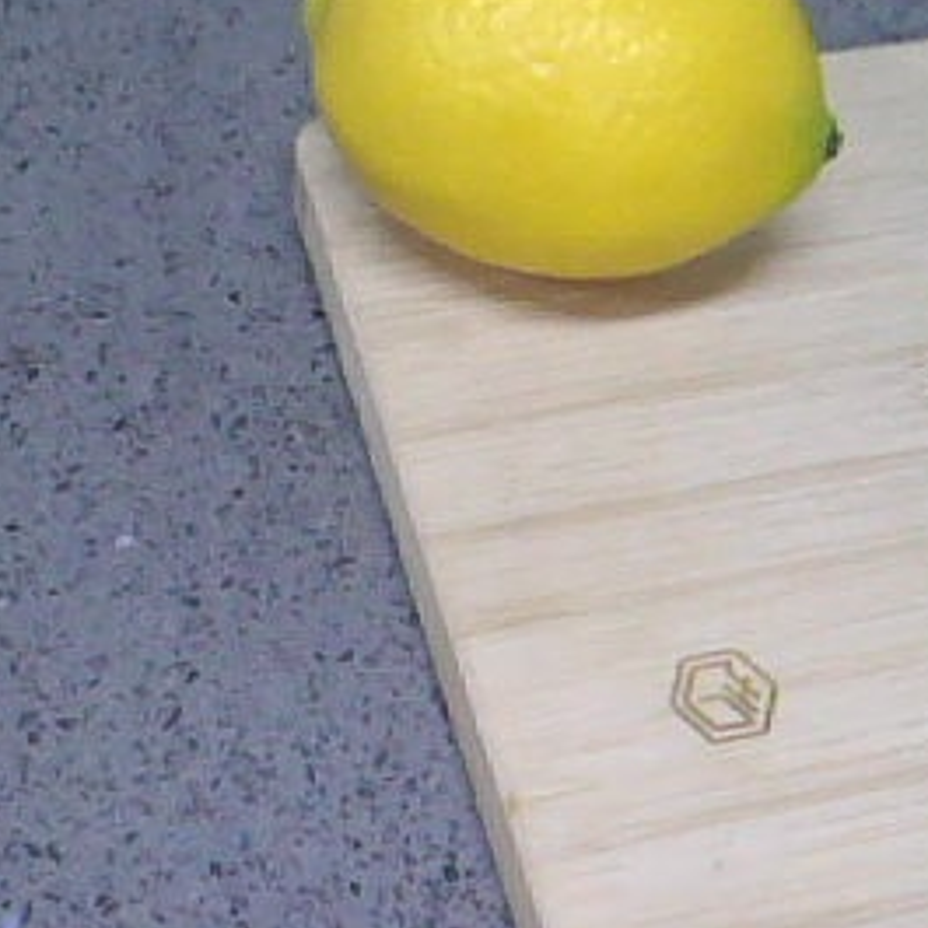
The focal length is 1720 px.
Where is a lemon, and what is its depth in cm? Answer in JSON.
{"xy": [572, 99], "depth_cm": 26.5}
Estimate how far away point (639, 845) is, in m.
0.26
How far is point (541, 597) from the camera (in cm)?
27.9
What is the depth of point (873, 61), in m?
0.35
